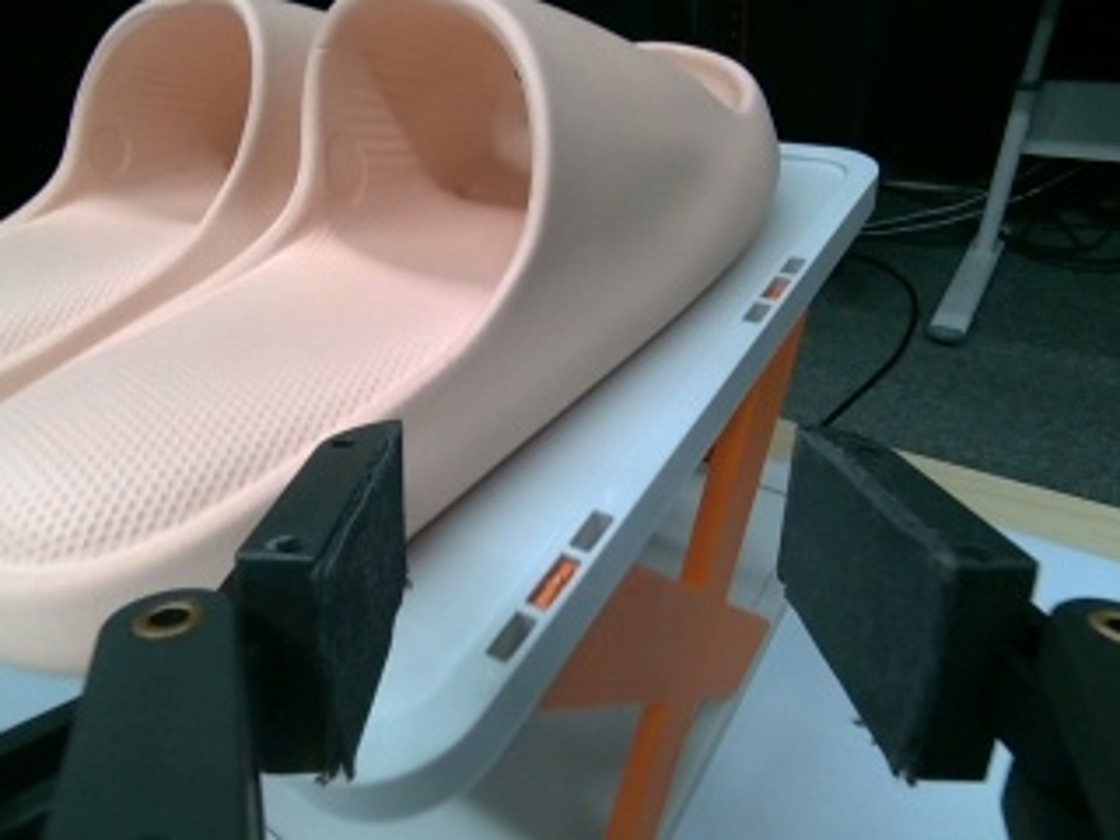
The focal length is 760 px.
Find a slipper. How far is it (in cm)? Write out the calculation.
Location: (540, 166)
Edge pixels: (55, 670), (617, 40)
Size in the image = √((617 − 55)² + (670 − 40)²) = 844 px
True size ≈ 17.2 cm
Depth = focal length × true size / size in the image = 760 × 17.2 / 844 = 15.5 cm
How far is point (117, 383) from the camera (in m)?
0.144
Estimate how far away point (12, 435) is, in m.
0.132
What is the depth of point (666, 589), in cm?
17.8
